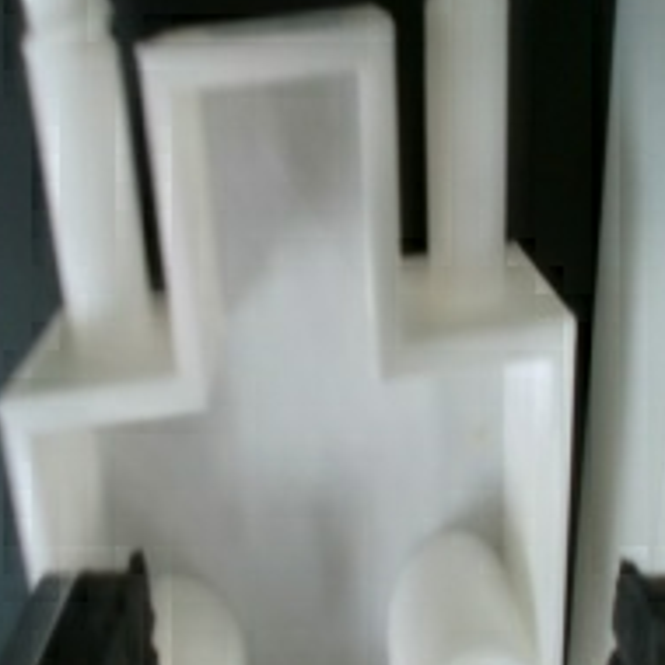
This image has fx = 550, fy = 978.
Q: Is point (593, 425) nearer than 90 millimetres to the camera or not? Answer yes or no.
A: No
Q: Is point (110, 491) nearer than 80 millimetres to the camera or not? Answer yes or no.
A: No
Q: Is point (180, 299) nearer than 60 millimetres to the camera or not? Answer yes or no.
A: No
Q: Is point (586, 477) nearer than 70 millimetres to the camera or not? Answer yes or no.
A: No
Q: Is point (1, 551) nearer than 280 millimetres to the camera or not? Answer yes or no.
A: Yes
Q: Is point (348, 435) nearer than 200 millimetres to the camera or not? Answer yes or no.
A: Yes
